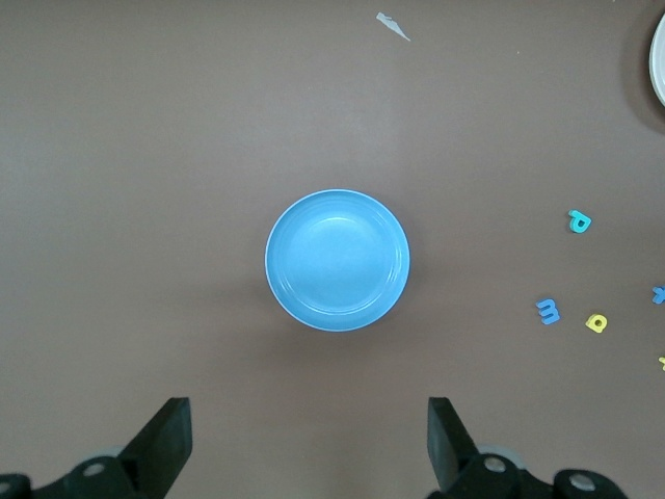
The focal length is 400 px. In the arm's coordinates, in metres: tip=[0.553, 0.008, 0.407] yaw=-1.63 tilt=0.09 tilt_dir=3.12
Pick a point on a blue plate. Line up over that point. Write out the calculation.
Blue plate: at (338, 246)
Going straight down, the gripper lands at: (327, 246)
Error right in the image ≈ 0.015 m
Error up in the image ≈ -0.001 m
Image right, in the arm's axes = (cos(yaw), sin(yaw)) = (cos(-1.63), sin(-1.63)) = (-0.059, -0.998)
Image up, in the arm's axes = (-sin(yaw), cos(yaw)) = (0.998, -0.059)
Move = error right × image right + error up × image up = 0.015 × (-0.059, -0.998) + (-0.001) × (0.998, -0.059) = (-0.002, -0.015) m
Goal = tip + move = (0.553, 0.008) + (-0.002, -0.015) = (0.551, -0.007) m
Length of the move = √((-0.002)² + (-0.015)²) = 0.015 m
Lined up before the move (within 0.02 m)? 0.015 < 0.02, so yes
